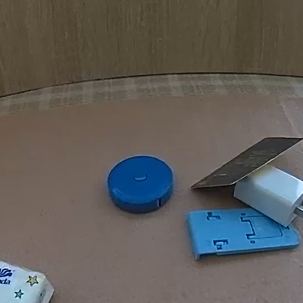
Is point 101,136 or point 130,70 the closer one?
point 101,136

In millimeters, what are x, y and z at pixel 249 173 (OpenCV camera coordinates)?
(69, 15, 239)

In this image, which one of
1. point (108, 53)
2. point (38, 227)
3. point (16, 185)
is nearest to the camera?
point (38, 227)

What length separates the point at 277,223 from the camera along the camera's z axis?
0.231m

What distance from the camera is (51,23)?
356 millimetres

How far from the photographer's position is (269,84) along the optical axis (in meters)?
0.387

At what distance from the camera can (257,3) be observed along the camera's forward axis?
35.5cm

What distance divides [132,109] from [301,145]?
16.7cm

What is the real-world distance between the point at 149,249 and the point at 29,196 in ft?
0.367

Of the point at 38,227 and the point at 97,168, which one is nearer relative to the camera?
the point at 38,227

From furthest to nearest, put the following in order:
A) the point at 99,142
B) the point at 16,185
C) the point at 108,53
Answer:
the point at 108,53 → the point at 99,142 → the point at 16,185

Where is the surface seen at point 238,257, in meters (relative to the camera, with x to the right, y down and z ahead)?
(0.058, 0.070, 0.217)

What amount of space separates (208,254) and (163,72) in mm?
245

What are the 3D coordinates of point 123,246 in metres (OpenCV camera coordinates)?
(-0.019, 0.064, 0.228)

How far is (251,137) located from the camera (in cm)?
31.0

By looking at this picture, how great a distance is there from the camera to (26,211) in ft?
0.845

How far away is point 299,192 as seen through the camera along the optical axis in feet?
0.734

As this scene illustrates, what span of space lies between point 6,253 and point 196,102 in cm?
23.0

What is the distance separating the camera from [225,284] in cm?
20.3

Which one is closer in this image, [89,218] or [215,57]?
[89,218]

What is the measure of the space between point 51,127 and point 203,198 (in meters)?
0.171

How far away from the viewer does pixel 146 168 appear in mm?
264

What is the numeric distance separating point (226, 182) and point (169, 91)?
16.2cm
